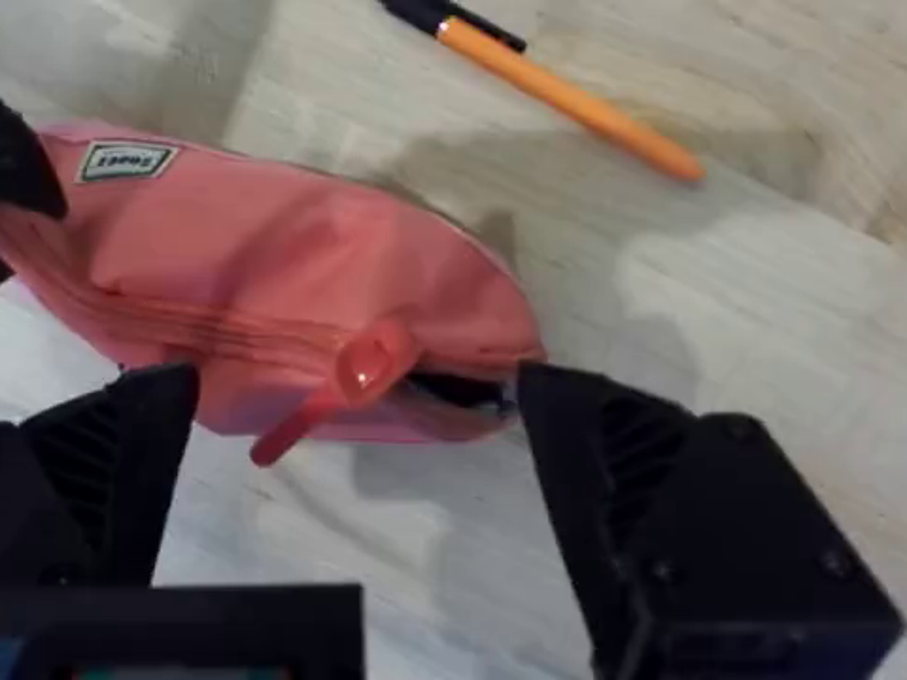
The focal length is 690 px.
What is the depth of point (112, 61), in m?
0.286
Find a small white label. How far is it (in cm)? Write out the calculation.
Pixel: (119, 159)
Opposite edges: (84, 162), (169, 162)
Apparent span = 169 - 84 = 85 px
Actual span ≈ 3.1 cm
Depth = focal length · actual span / apparent span = 690 · 3.1 / 85 = 25.2 cm
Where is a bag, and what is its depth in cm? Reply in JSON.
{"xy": [240, 265], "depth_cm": 23.6}
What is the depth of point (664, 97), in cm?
26.2
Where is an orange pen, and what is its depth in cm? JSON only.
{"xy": [480, 40], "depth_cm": 25.8}
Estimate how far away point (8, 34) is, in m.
0.289
